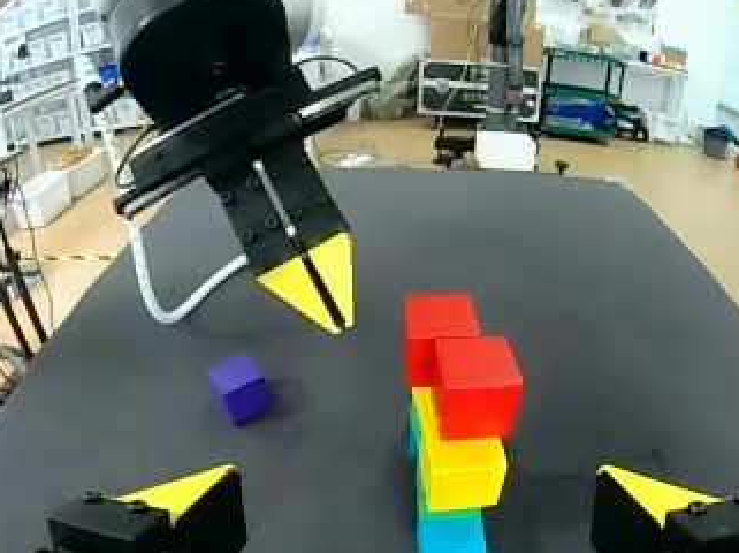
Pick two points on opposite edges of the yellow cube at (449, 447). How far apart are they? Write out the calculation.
Physical size ≈ 3.2 cm
Edge pixels: (419, 450), (500, 443)
Size in pixels = √((500 − 419)² + (450 − 443)²) = 81 px
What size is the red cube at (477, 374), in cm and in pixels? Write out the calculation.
Physical size ≈ 4.0 cm
Edge pixels: (477, 337), (477, 436)
Size in pixels = 436 − 337 = 99 px
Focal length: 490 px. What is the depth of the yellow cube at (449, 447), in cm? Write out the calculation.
Depth = focal length × physical size / size in pixels = 490 × 3.2 / 81 = 19.4 cm
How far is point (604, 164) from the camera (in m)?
3.265
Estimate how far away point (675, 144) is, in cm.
406.5
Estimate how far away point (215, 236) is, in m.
0.504
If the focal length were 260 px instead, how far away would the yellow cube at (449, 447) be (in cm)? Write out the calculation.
Depth = focal length × physical size / size in pixels = 260 × 3.2 / 81 = 10.3 cm
